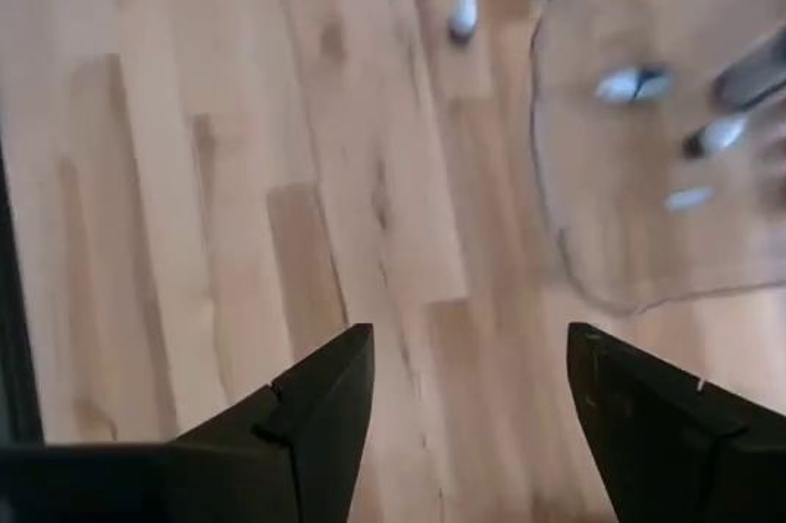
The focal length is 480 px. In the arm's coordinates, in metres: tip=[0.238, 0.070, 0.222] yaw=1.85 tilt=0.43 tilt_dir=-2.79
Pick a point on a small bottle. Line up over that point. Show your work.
Small bottle: at (719, 135)
Where the gripper would land: (460, 309)
Offset right in the image ≈ 0.172 m
Offset up in the image ≈ 0.116 m
Image right, in the arm's axes = (cos(yaw), sin(yaw)) = (cos(1.85), sin(1.85)) = (-0.276, 0.961)
Image up, in the arm's axes = (-sin(yaw), cos(yaw)) = (-0.961, -0.276)
Move = offset right * image right + offset up * image up = 0.172 * (-0.276, 0.961) + 0.116 * (-0.961, -0.276) = (-0.159, 0.133) m
New position = tip + move = (0.238, 0.070) + (-0.159, 0.133) = (0.079, 0.203) m
Distance to move = sqrt((-0.159)^2 + 0.133^2) = 0.207 m
Lined up before the move (within 0.02 m)? 0.207 >= 0.02, so no
